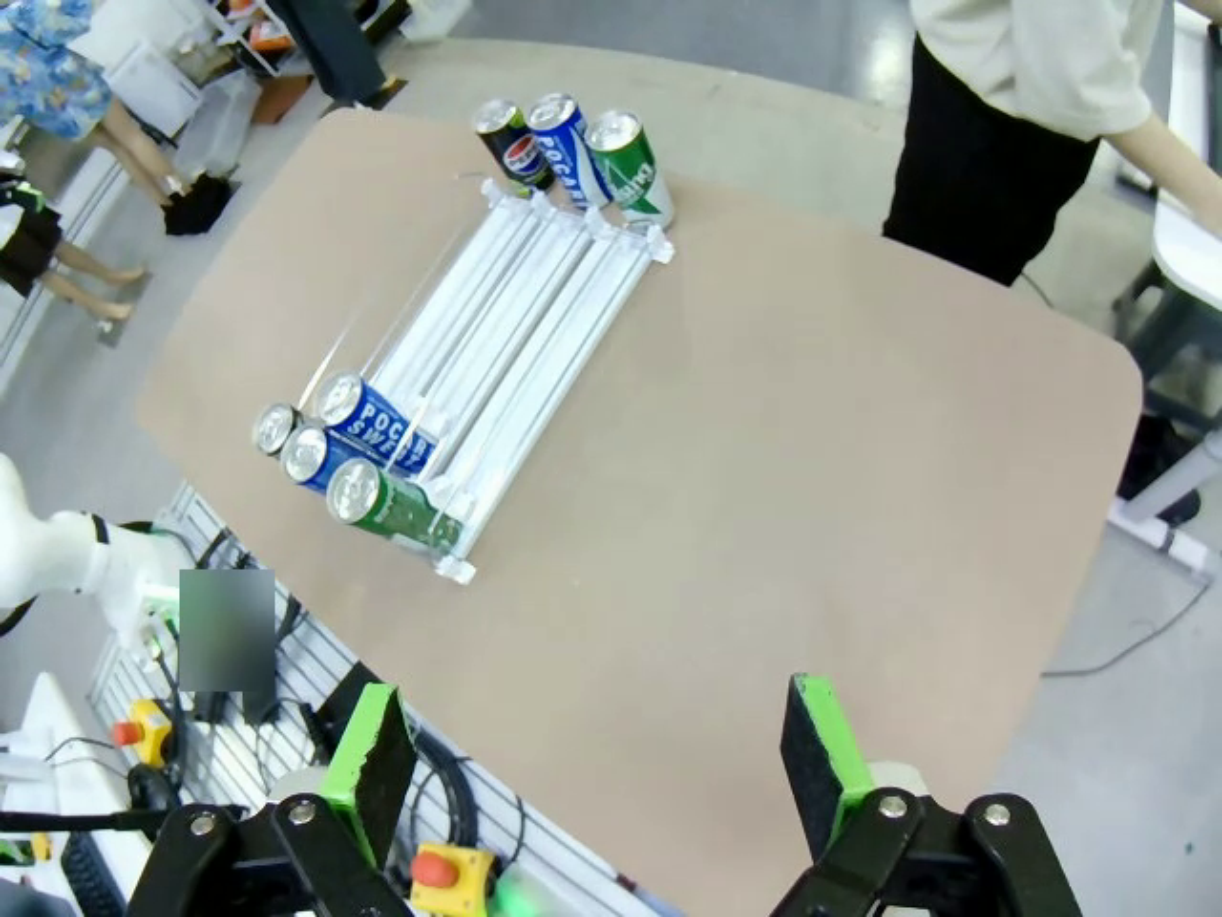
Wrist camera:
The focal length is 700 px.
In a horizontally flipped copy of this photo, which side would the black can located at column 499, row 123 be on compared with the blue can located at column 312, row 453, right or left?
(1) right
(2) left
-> (2)
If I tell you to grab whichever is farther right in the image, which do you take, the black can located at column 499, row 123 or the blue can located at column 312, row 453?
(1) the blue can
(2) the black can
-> (2)
